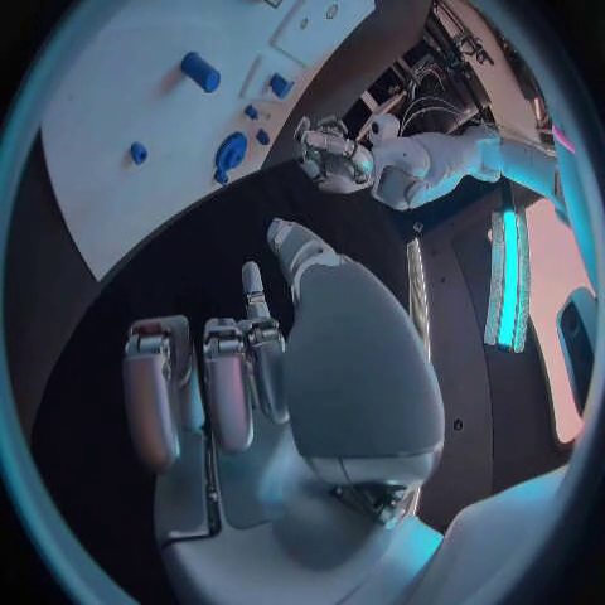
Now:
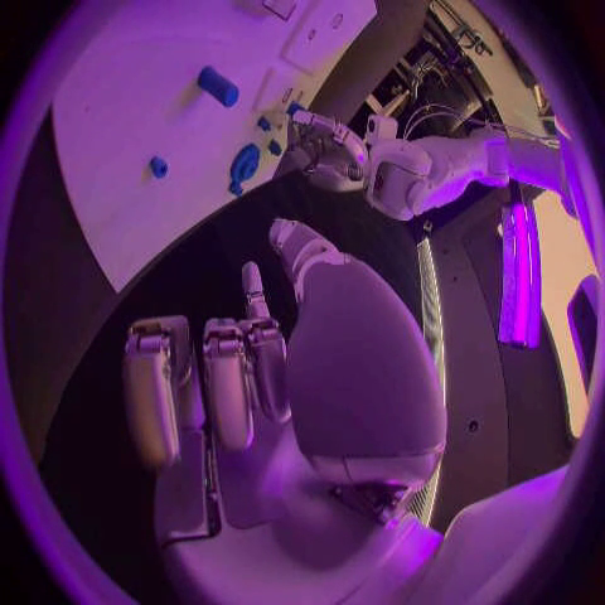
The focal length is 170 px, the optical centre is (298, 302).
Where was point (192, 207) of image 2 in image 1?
[175, 194]
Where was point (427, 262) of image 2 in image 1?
[416, 263]
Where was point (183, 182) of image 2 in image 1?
[165, 168]
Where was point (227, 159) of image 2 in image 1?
[212, 146]
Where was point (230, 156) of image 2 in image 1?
[214, 144]
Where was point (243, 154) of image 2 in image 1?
[229, 142]
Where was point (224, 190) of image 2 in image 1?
[210, 179]
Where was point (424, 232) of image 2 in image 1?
[414, 232]
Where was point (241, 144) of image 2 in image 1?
[227, 132]
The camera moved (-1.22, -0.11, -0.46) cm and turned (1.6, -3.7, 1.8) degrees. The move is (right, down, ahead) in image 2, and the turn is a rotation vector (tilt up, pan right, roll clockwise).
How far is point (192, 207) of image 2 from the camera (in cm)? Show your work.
Match in image 1: (175, 194)
Lens distortion: too large to triangulate
Depth by eye ≈ 21.2 cm
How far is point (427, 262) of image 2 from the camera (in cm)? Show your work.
Match in image 1: (416, 263)
Lens distortion: too large to triangulate
Depth by eye ≈ 187.7 cm
